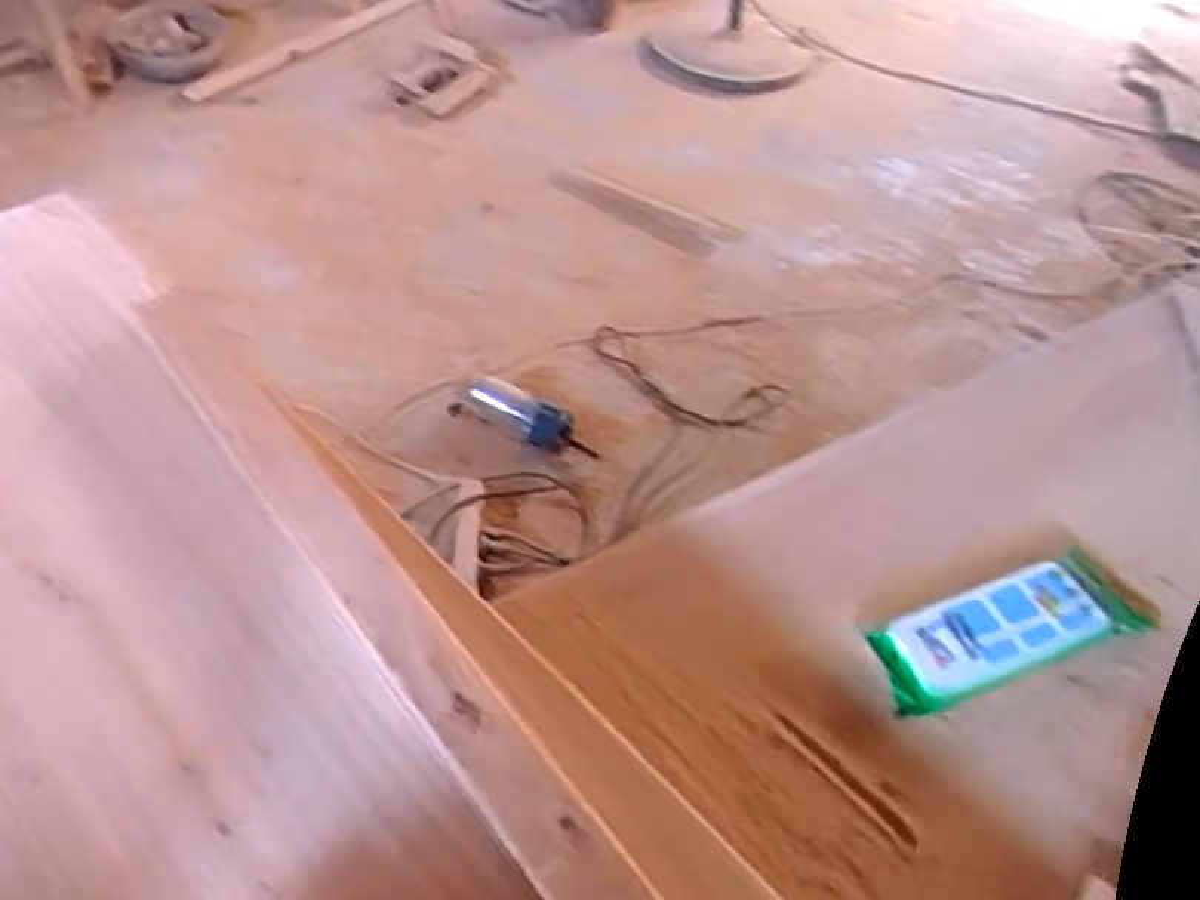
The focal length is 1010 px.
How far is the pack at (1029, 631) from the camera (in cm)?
86.6
